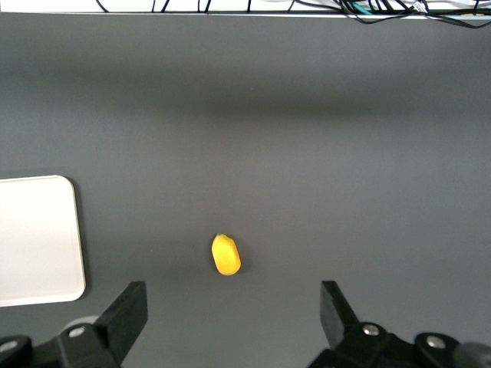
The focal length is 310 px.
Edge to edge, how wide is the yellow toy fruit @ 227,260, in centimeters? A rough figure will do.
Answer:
~5 cm.
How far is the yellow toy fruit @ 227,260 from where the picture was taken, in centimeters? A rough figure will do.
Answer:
~58 cm.
